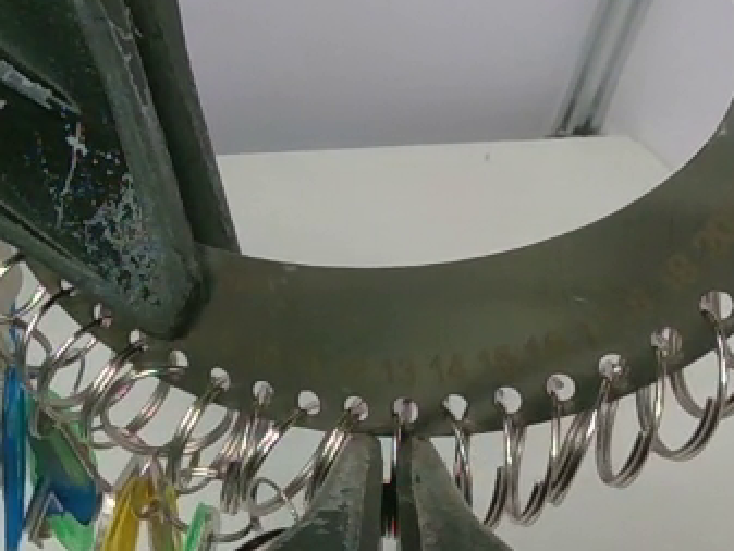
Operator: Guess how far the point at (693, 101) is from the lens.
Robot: From the viewpoint of this photo, the point at (693, 101) is 796mm away.
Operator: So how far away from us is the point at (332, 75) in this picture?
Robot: Looking through the camera, the point at (332, 75) is about 771mm away.
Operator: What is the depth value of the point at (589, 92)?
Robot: The point at (589, 92) sits 896mm from the camera.
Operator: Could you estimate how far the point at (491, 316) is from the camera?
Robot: The estimated depth of the point at (491, 316) from the camera is 151mm.
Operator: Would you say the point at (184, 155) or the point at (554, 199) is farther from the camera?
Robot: Of the point at (184, 155) and the point at (554, 199), the one with the larger depth is the point at (554, 199).
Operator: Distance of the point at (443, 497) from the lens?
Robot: The distance between the lens and the point at (443, 497) is 111mm.
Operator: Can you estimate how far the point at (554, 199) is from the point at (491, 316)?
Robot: The point at (491, 316) and the point at (554, 199) are 611mm apart.
